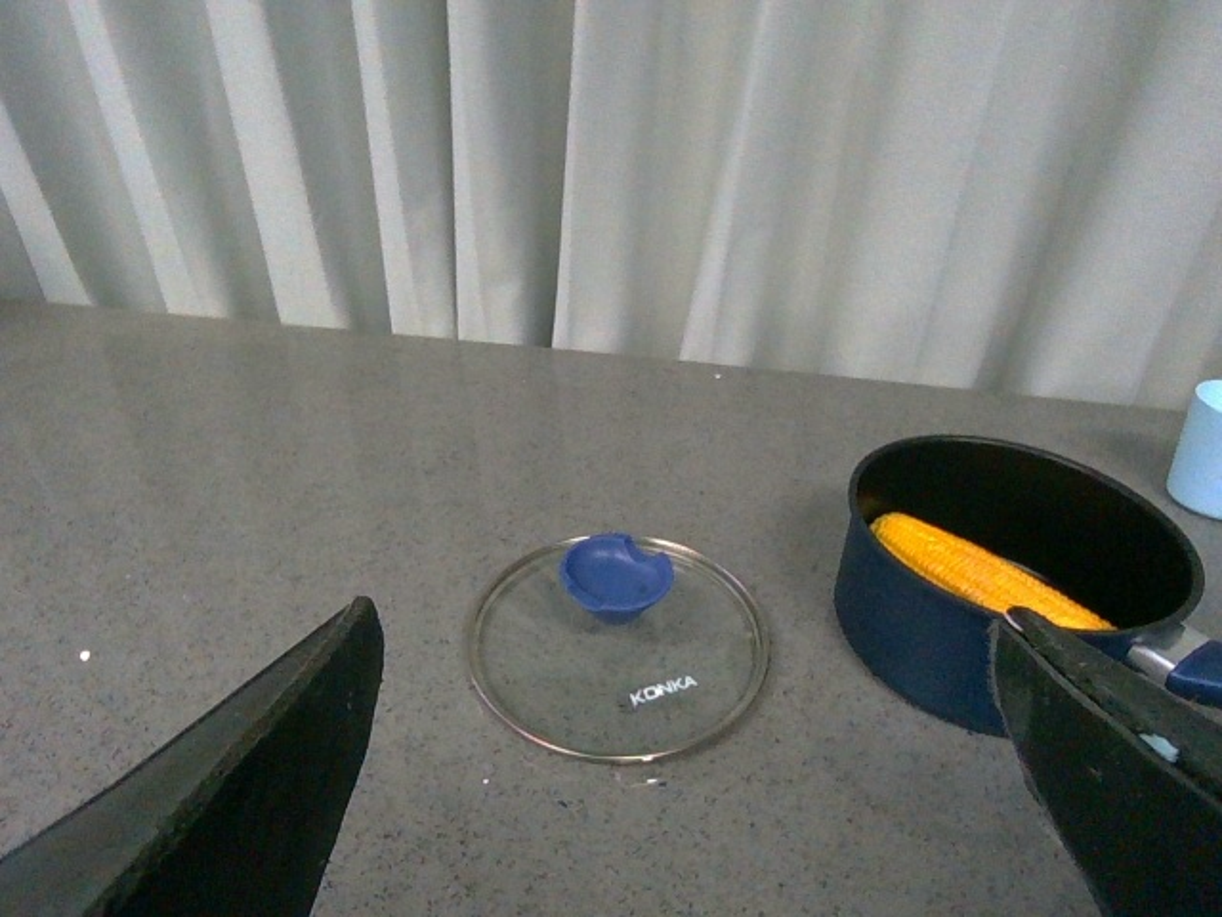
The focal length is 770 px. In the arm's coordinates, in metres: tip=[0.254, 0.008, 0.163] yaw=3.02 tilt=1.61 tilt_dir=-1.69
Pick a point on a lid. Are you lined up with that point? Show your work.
Lid: at (621, 648)
Going straight down, the gripper lands: below the picture
Error right in the picture ~ 0.006 m
Error up in the picture ~ 0.250 m
Picture right, in the arm's axes = (cos(yaw), sin(yaw)) = (cos(3.02), sin(3.02)) = (-0.993, 0.121)
Picture up, in the arm's axes = (-sin(yaw), cos(yaw)) = (-0.121, -0.993)
Move = error right * picture right + error up * picture up = 0.006 * (-0.993, 0.121) + 0.250 * (-0.121, -0.993) = (-0.036, -0.248) m
Target = tip + move = (0.254, 0.008) + (-0.036, -0.248) = (0.218, -0.240) m
Distance to move = sqrt((-0.036)**2 + (-0.248)**2) = 0.251 m
Lined up (within 0.02 m)? 0.251 >= 0.02, so no
